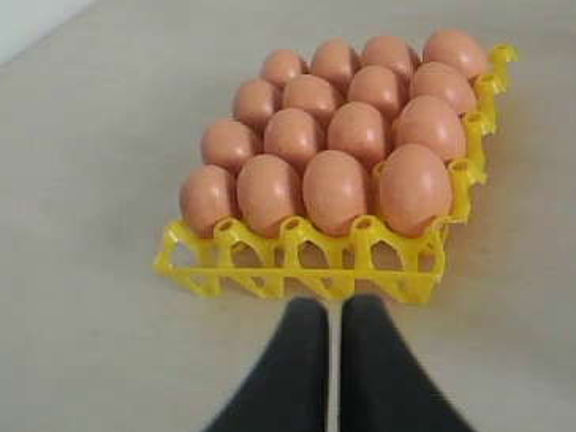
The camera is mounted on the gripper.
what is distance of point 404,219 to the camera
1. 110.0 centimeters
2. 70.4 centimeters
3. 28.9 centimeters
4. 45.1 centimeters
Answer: 4
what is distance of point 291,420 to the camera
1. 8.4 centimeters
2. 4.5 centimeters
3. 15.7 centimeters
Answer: 1
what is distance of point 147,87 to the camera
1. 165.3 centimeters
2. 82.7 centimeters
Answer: 2
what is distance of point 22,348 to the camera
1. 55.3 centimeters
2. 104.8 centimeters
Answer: 1
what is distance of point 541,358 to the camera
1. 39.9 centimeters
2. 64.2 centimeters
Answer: 1
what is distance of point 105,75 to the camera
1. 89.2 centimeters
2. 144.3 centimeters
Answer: 1
